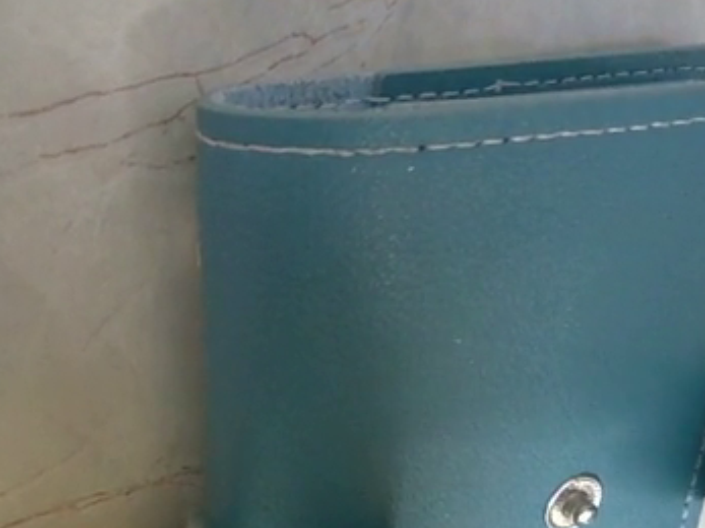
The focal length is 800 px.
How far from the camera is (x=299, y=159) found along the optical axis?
0.224 feet

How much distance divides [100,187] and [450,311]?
0.037 metres

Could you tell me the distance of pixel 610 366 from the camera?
9.8cm

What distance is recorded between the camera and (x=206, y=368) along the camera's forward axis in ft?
0.267

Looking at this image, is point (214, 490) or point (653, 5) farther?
point (653, 5)

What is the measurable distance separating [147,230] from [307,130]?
20 millimetres

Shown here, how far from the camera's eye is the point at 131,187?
0.075 meters

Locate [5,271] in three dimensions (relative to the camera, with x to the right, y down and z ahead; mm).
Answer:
(-32, 1, 70)

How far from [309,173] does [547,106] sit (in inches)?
1.00

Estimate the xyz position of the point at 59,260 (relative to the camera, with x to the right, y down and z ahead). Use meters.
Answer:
(-0.028, 0.000, 0.073)

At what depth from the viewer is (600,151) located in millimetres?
84

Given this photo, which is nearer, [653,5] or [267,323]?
[267,323]

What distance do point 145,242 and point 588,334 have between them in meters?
0.051

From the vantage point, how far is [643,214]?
9.1 cm

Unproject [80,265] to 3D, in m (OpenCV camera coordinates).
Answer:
(-0.026, 0.000, 0.075)

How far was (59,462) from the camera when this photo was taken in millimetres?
80

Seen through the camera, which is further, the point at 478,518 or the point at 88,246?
the point at 478,518

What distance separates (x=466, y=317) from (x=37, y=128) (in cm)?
4.6

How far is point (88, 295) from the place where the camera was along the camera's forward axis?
3.00 inches

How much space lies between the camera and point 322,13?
0.081 meters

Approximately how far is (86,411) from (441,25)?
0.057 m
